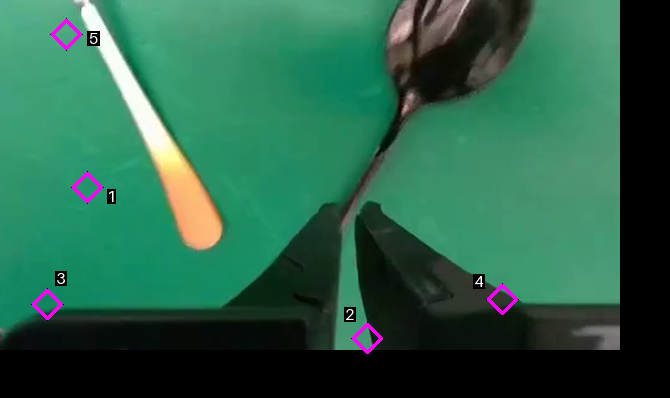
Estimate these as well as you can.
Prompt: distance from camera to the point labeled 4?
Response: 58 millimetres

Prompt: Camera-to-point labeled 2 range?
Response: 226 millimetres

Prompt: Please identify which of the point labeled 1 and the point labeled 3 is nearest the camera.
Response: the point labeled 1

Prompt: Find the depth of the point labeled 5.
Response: 179 millimetres

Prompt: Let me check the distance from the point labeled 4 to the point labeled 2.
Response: 183 millimetres

